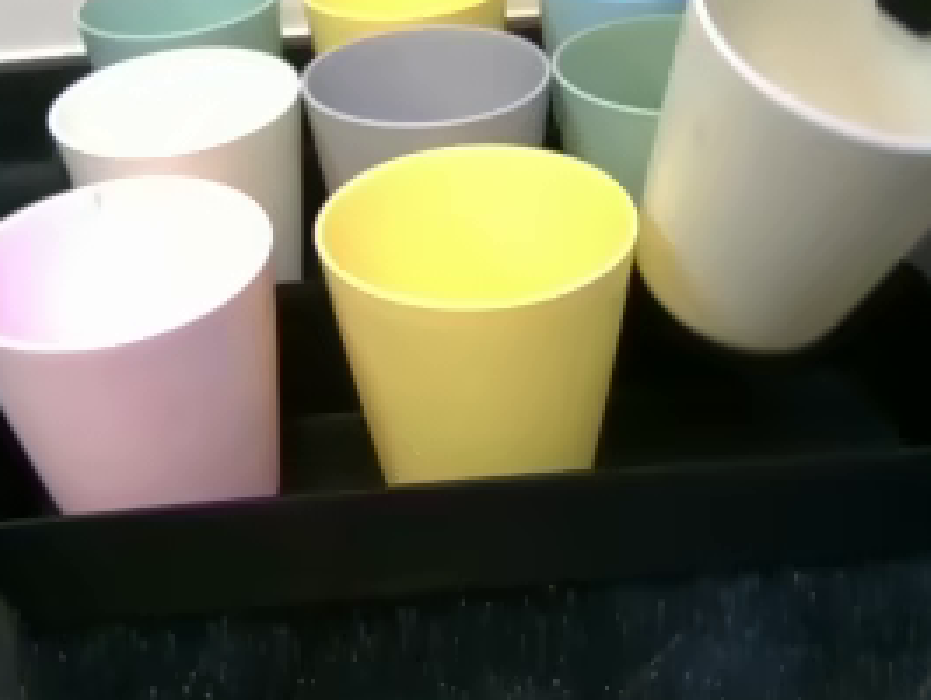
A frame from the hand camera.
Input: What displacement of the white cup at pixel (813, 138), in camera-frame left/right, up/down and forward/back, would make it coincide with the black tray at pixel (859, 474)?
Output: 2.4cm to the right, then 7.5cm down, then 3.8cm forward
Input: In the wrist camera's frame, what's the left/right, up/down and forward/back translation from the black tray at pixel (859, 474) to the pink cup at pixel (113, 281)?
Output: 18.5cm to the left, then 4.6cm up, then 3.1cm forward
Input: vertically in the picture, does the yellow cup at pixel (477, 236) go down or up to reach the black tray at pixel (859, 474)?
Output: Down
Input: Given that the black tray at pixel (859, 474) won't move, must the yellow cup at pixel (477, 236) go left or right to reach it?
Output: Right
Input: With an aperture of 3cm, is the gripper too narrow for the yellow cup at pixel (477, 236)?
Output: Yes
